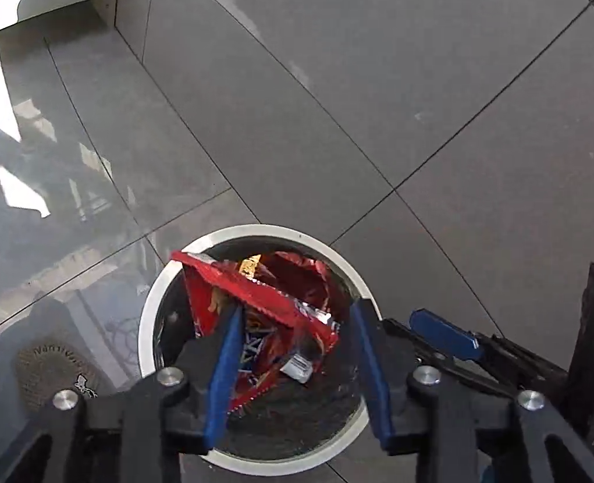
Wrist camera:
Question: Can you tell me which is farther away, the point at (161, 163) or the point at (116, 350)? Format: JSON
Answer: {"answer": "point at (161, 163)"}

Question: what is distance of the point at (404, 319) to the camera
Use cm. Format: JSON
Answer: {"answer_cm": 52.5}

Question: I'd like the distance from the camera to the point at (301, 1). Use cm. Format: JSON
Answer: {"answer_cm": 35.0}

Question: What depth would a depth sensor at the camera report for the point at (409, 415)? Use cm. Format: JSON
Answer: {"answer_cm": 7.1}

